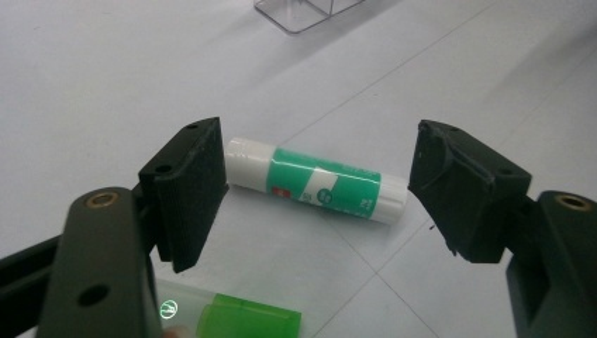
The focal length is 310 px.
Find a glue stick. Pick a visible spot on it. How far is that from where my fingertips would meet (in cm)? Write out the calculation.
Where the fingertips would meet: at (312, 155), depth ~ 10.8 cm
Glue stick: at (356, 192), depth ~ 15.2 cm
Forward = object depth - fingertip depth = 15.2 - 10.8 = 4.4 cm
Right of the fingertips ~ 2.4 cm
Down from the fingertips ~ 1.6 cm
Straight-line distance = sqrt(forward**2 + right**2 + down**2) = sqrt(4.4**2 + 2.4**2 + 1.6**2) = 5.3 cm
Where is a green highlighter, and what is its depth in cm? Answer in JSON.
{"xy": [223, 316], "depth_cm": 12.8}
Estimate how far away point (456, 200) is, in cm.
8.8
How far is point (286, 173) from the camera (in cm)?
15.5
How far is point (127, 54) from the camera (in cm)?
23.3
